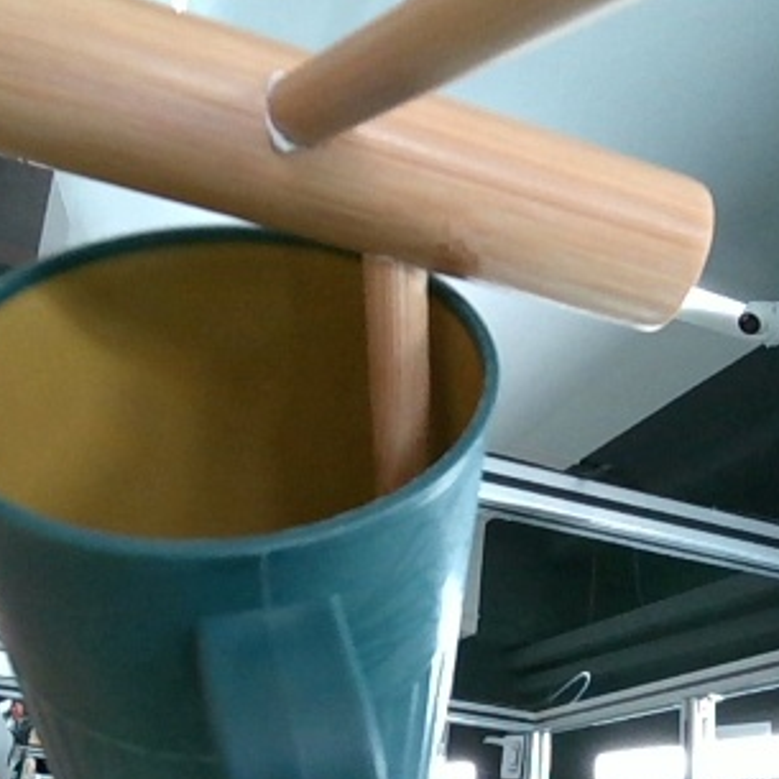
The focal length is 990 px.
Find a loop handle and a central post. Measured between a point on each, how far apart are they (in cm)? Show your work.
Loop handle: at (294, 759), depth: about 10.7 cm
Central post: at (121, 98), depth: about 12.5 cm
Gap across the image: about 8.3 cm
Depth gap = 12.5 - 10.7 = 1.8 cm
Total distance = sqrt(gap across the image^2 + depth gap^2) = sqrt(8.3^2 + 1.8^2) = 8.5 cm
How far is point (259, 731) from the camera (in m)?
0.107
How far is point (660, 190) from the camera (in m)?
0.143
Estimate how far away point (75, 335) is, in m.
0.156
